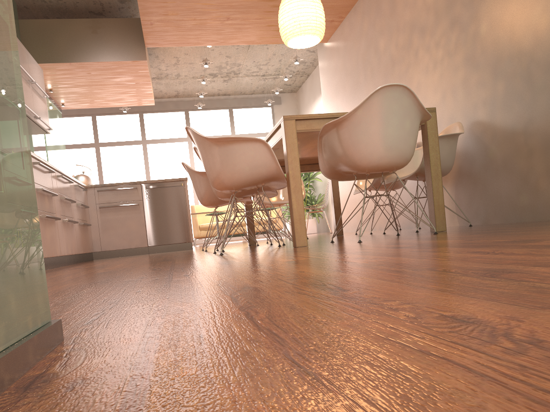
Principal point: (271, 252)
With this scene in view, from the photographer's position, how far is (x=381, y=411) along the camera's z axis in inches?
10.4

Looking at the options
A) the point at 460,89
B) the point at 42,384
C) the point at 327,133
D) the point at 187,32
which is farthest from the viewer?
the point at 187,32

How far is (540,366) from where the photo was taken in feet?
1.03

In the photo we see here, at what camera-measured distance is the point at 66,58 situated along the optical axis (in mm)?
6263

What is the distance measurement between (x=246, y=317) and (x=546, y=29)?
335cm

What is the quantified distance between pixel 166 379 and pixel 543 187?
344 cm

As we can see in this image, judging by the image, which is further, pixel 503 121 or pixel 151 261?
pixel 503 121

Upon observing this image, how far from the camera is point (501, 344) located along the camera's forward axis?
1.22 ft

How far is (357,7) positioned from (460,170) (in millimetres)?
2880

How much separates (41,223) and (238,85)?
25.0ft

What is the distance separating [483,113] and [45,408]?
13.1ft

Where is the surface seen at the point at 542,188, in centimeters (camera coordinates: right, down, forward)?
(182, -43, 319)

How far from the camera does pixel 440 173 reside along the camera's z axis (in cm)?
310

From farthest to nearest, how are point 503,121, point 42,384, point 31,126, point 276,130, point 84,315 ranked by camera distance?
point 31,126 > point 503,121 > point 276,130 > point 84,315 > point 42,384

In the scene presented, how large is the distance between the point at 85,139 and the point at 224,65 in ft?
12.1

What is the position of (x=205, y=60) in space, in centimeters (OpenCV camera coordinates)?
(-107, -310, 769)

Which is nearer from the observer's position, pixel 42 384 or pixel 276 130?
pixel 42 384

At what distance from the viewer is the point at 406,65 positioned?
4.77 metres

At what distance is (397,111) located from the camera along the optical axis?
2695mm

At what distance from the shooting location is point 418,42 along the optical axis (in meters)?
4.51

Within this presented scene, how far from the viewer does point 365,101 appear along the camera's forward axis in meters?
2.65

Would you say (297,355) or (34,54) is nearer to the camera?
(297,355)

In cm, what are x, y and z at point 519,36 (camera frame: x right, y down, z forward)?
(170, -147, 324)
